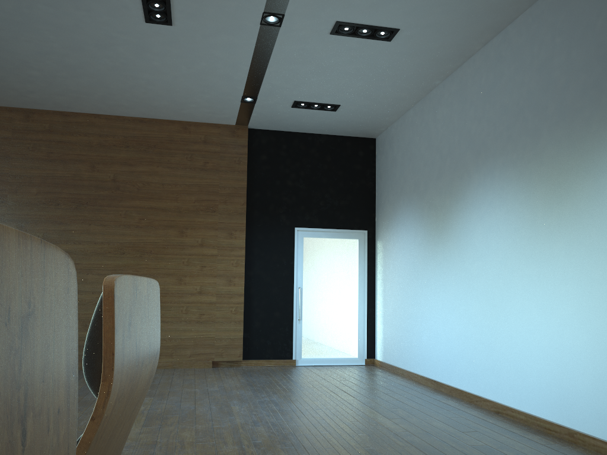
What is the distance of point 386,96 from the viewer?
6889 millimetres

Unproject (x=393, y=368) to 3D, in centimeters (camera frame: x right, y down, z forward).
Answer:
(130, 169, 758)

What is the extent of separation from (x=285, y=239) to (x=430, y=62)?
11.5 ft

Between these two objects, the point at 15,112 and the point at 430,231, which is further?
the point at 15,112

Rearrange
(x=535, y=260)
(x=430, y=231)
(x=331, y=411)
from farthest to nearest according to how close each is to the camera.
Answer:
(x=430, y=231), (x=331, y=411), (x=535, y=260)

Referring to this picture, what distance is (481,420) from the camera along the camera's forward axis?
470 cm

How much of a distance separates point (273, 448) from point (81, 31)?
4430 mm

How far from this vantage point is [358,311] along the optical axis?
842cm

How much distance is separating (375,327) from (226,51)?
4.81 m

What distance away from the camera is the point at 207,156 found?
802 cm

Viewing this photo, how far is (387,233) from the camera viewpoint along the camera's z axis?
8.07 m

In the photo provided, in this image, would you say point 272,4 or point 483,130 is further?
point 483,130

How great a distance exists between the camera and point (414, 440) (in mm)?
4006

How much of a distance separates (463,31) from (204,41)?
2.64 m

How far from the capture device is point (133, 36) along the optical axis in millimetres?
5382

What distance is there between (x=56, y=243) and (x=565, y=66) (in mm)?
6649

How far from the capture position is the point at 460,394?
5680 millimetres

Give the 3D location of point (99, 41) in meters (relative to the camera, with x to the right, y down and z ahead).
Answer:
(-2.13, -2.20, 5.50)

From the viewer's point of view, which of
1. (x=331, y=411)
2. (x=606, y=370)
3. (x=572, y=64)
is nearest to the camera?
(x=606, y=370)

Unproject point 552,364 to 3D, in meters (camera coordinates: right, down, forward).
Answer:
(2.03, 0.92, 4.29)

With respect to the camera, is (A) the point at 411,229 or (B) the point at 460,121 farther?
(A) the point at 411,229

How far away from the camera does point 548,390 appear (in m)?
4.34

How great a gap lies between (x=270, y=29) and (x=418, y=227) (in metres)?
3.17
